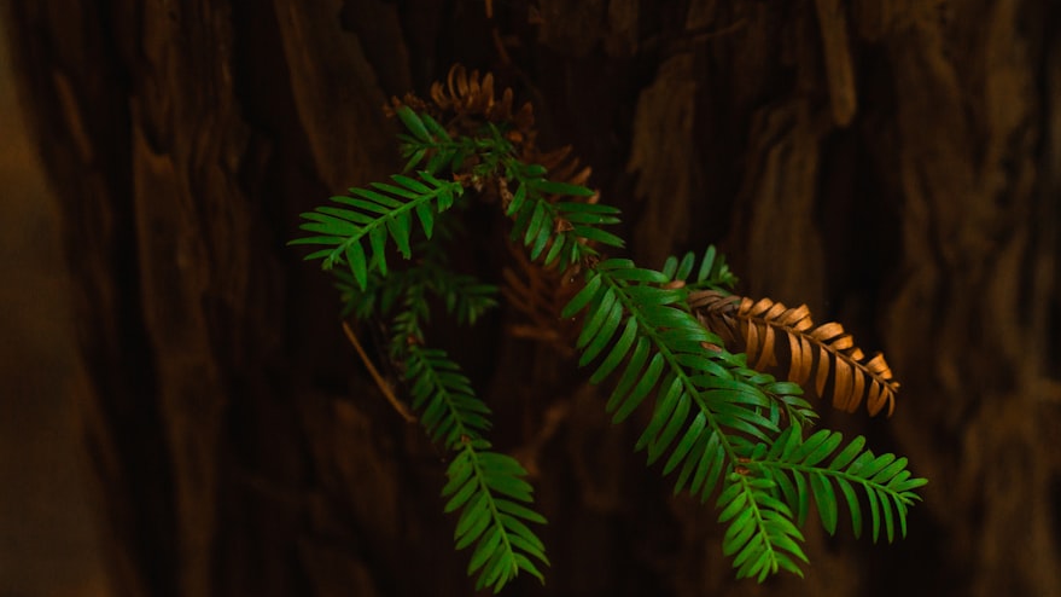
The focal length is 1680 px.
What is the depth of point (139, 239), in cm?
76.8
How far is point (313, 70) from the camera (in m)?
0.689
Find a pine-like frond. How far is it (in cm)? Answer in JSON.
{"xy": [688, 404], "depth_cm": 55.7}
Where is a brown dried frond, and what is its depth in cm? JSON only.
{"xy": [802, 348], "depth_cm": 59.3}
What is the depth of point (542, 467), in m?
0.765
